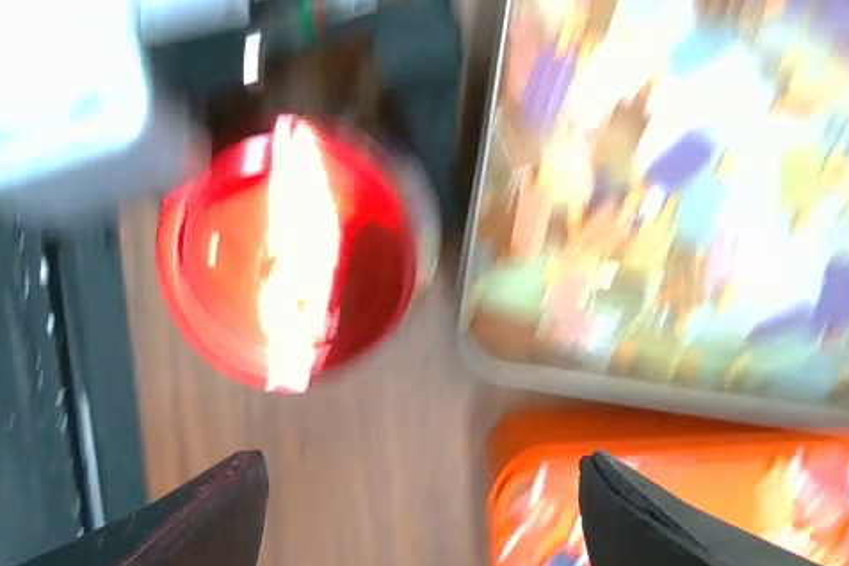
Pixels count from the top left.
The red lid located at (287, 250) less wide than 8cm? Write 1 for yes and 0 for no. 1
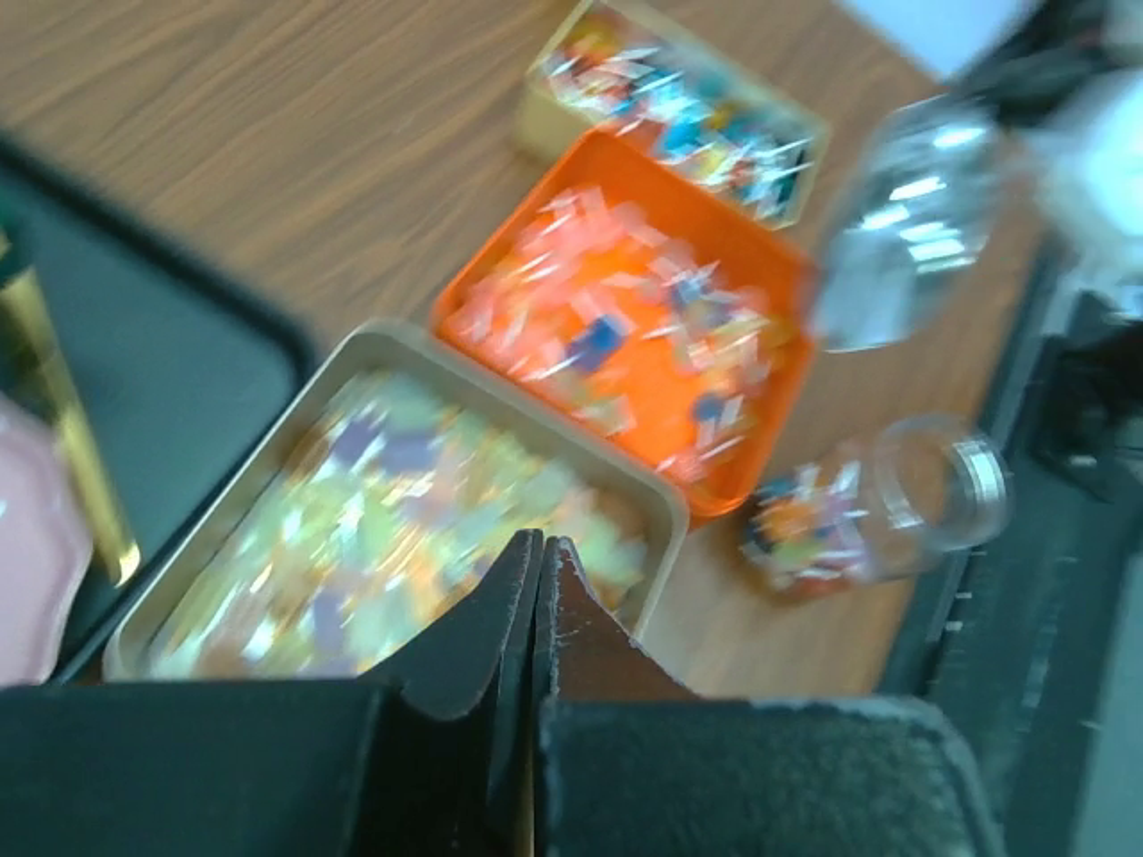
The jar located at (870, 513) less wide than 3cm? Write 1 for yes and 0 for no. 0
